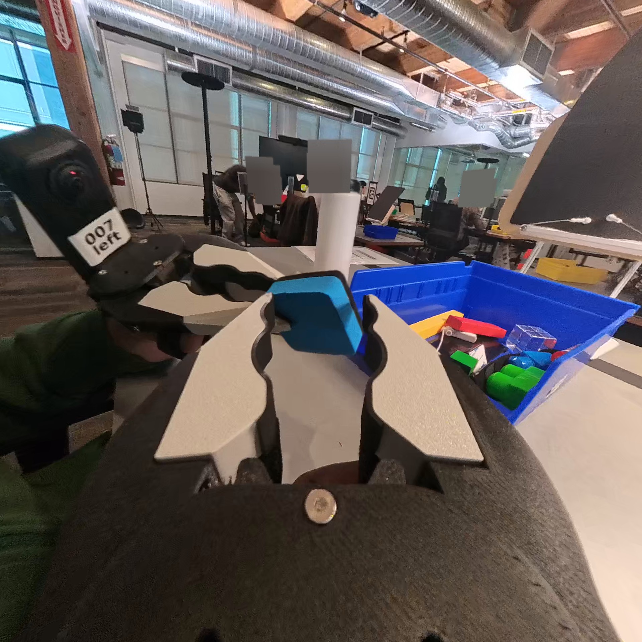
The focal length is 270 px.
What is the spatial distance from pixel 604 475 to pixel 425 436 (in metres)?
0.281

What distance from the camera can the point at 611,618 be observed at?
14.4 centimetres

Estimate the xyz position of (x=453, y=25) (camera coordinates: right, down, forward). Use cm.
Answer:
(132.1, -294.3, 268.3)

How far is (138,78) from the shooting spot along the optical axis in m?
4.583

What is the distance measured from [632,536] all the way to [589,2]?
219.97 inches

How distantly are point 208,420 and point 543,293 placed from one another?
1.618 ft

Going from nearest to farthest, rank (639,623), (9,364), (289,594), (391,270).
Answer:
(289,594)
(639,623)
(9,364)
(391,270)

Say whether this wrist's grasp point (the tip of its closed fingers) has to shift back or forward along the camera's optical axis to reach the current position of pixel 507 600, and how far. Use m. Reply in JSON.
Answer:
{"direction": "back", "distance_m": 0.113}

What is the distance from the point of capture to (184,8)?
10.713 ft

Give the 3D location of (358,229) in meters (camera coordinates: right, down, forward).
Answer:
(0.434, -1.049, 3.077)

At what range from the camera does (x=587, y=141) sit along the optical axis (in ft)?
1.589

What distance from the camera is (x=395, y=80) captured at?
474.5 cm

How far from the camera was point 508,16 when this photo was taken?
363.8 centimetres

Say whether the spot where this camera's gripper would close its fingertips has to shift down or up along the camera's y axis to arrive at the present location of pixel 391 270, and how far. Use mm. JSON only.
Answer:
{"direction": "up", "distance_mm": 53}

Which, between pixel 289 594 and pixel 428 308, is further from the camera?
pixel 428 308

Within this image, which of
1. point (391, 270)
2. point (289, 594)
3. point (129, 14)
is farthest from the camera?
point (129, 14)

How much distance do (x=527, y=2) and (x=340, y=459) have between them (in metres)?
6.006

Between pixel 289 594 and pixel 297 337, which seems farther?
pixel 297 337

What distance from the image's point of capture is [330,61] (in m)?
4.192

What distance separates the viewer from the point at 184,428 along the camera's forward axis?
6.8 centimetres

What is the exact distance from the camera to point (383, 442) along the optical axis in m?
0.070

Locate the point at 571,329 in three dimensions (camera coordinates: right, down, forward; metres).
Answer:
(0.352, 0.012, 0.379)

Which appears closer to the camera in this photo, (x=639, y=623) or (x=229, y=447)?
(x=229, y=447)

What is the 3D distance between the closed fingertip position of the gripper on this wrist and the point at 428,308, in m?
0.338

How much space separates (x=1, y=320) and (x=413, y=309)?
270.7cm

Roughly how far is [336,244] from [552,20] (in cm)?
545.1

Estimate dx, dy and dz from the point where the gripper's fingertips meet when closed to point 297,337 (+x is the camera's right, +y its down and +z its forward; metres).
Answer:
(-0.014, 0.025, 0.016)
